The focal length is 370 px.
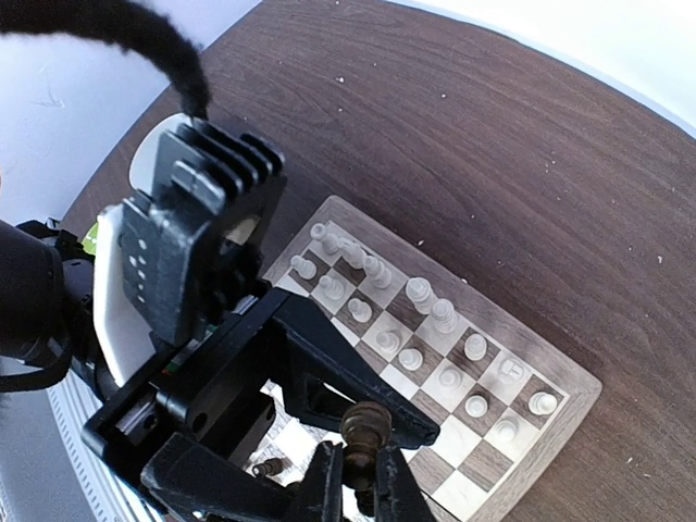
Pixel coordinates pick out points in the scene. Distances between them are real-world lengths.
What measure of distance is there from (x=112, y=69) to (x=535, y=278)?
0.752 metres

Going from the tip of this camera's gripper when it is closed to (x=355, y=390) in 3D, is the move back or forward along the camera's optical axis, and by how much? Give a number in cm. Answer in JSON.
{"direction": "forward", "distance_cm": 4.1}

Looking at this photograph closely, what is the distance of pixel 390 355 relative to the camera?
0.276 m

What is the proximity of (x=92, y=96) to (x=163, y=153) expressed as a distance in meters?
0.706

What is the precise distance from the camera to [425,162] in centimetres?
35.5

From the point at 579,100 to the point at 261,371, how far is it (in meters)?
0.398

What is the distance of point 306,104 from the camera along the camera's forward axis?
1.443ft

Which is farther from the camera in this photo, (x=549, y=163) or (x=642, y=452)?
(x=549, y=163)

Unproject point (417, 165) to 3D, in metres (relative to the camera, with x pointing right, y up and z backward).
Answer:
(0.063, 0.092, -0.357)

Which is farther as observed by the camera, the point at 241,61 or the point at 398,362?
the point at 241,61

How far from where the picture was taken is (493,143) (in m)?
0.339

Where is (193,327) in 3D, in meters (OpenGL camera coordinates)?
(-0.042, -0.018, -0.089)

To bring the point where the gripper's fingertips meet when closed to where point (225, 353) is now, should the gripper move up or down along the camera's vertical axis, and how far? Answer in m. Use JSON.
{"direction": "up", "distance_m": 0.021}

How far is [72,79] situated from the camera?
0.483m

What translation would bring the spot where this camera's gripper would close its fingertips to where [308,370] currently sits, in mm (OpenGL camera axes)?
(-20, 10, -50)

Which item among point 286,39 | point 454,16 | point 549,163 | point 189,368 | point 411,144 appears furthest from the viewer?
point 286,39

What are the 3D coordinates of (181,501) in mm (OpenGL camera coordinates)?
(-50, -71, -83)

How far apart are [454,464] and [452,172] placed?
25.8 centimetres

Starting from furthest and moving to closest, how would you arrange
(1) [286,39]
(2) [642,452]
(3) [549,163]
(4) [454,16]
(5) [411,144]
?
(1) [286,39] → (4) [454,16] → (5) [411,144] → (3) [549,163] → (2) [642,452]

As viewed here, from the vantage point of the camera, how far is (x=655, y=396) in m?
0.215

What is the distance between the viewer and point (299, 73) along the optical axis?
469mm

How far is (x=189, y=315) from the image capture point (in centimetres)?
8.2

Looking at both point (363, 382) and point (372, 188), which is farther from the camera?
point (372, 188)

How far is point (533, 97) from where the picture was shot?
0.343m

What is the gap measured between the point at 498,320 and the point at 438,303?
0.063 m

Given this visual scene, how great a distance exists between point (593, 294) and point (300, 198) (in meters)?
0.300

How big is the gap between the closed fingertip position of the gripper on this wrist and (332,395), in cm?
7.2
